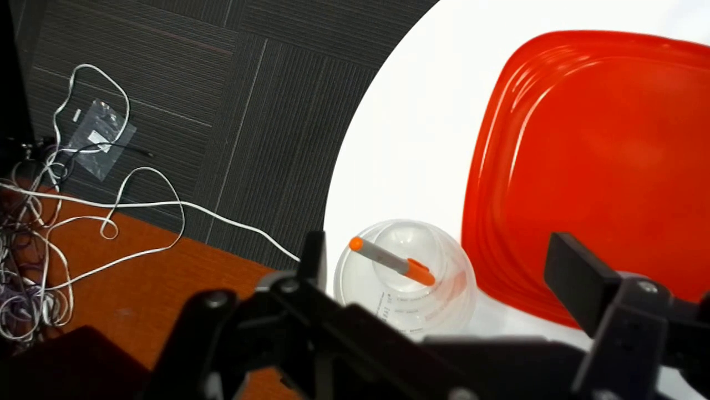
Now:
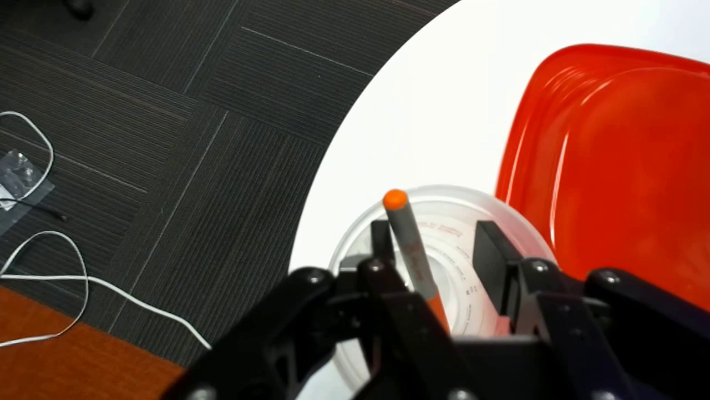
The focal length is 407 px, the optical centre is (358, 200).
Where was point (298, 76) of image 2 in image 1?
out of view
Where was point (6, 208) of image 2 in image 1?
[105, 150]
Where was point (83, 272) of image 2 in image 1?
[176, 198]
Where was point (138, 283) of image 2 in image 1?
[220, 203]
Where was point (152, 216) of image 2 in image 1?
[220, 147]
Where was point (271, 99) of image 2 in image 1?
[305, 21]
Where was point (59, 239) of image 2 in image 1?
[151, 173]
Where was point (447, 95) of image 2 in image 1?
[434, 88]
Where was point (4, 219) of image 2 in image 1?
[106, 160]
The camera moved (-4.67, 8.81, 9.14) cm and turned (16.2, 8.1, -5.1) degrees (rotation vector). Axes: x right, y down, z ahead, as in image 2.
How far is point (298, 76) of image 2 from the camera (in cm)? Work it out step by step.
Same point in image 1: out of view, so can't triangulate
Estimated depth ≈ 110.3 cm
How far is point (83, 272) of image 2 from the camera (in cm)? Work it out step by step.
Same point in image 1: (176, 198)
Lens distortion: small
Without the rotation = (176, 198) rotated by (-16.2, -8.1, 5.1) degrees = (89, 299)
Disparity in y = 299 - 272 = 27 px
Pixels from centre = 299 - 200 = 99 px
Depth = (focal length * move down - pixels from centre * move ahead) / disparity = (407 * 8.81 - 99 * 9.14) / 27 = (3585.67 - 904.86) / 27 = 2680.81 / 27 = 99.3 cm
